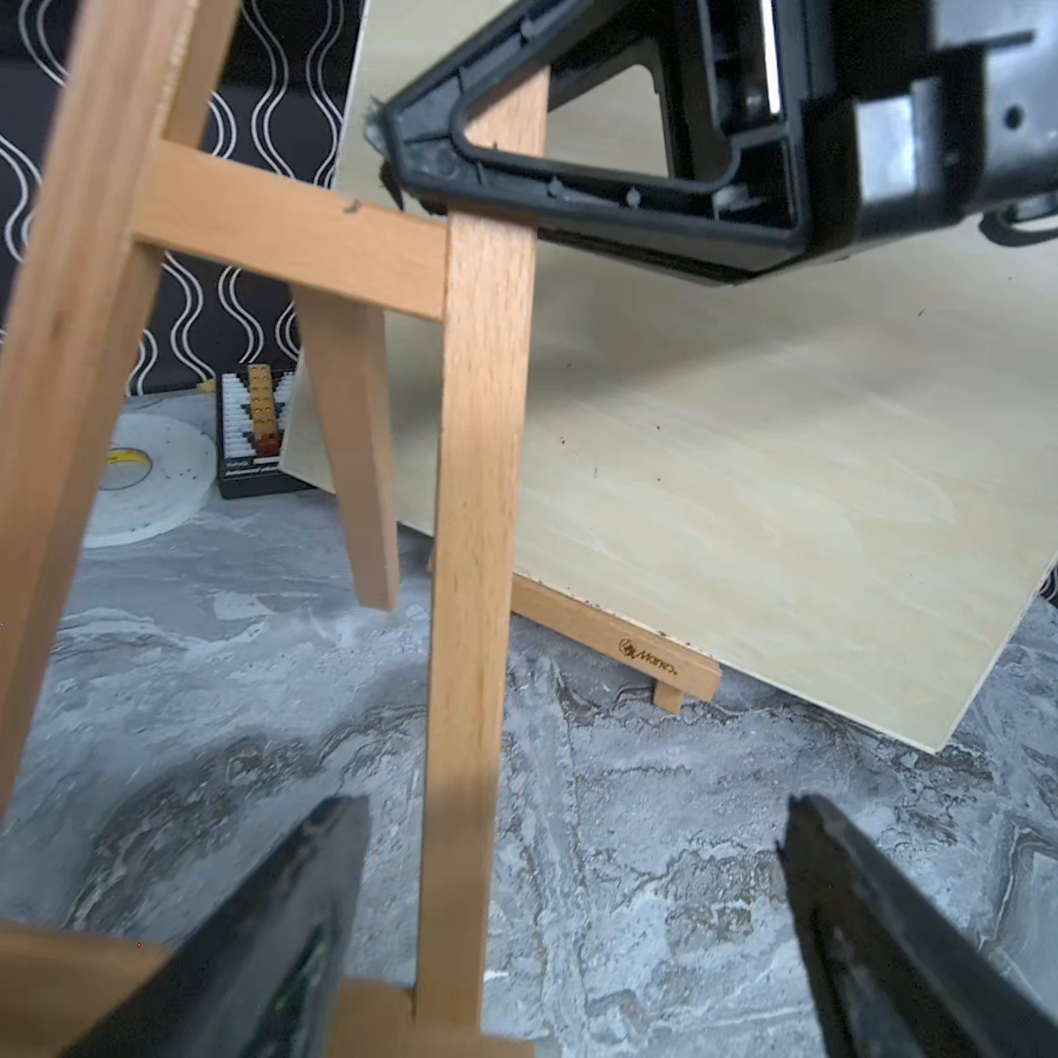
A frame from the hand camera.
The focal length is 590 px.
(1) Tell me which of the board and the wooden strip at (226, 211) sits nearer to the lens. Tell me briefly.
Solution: It looks like the wooden strip is nearer.
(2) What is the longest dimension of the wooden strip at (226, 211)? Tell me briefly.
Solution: Best guess, 6.5cm.
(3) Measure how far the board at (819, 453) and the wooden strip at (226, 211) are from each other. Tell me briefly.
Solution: Approximately 29.0cm.
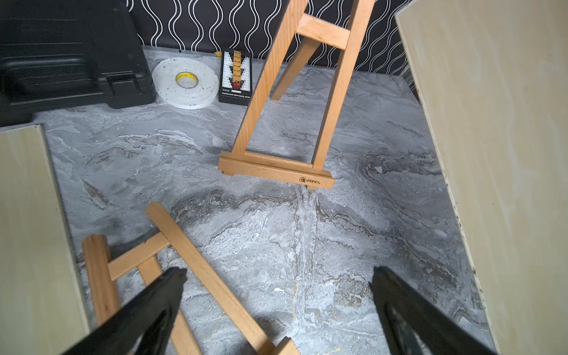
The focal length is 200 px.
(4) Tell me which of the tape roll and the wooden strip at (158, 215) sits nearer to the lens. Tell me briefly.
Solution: It looks like the wooden strip is nearer.
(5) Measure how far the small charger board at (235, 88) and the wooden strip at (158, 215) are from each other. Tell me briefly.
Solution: Approximately 26.9cm.
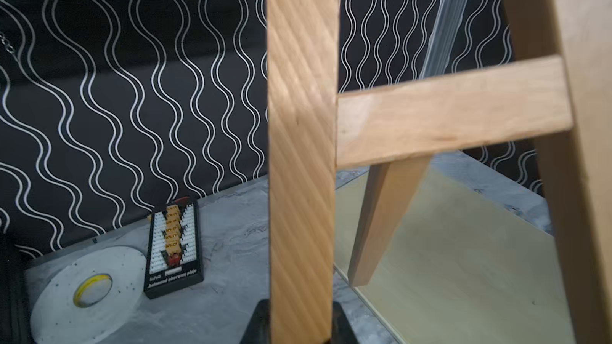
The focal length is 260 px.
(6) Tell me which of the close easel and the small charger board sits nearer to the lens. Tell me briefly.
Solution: It looks like the close easel is nearer.
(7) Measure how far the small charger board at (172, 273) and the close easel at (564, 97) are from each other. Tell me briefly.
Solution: Approximately 37.5cm.
